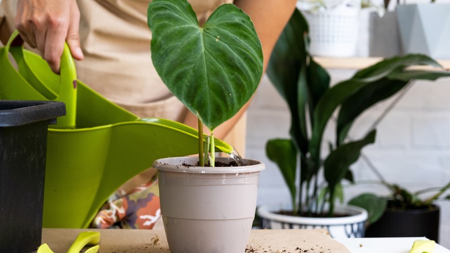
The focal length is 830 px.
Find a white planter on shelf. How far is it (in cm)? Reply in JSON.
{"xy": [330, 224], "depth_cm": 144.2}
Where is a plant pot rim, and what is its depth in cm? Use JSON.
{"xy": [202, 170], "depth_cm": 89.0}
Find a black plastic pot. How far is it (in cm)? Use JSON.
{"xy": [407, 224], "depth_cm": 163.4}
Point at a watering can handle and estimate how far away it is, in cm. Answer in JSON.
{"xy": [64, 82], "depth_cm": 101.8}
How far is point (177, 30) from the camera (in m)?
0.864
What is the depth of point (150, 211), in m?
1.126
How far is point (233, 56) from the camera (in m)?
0.861
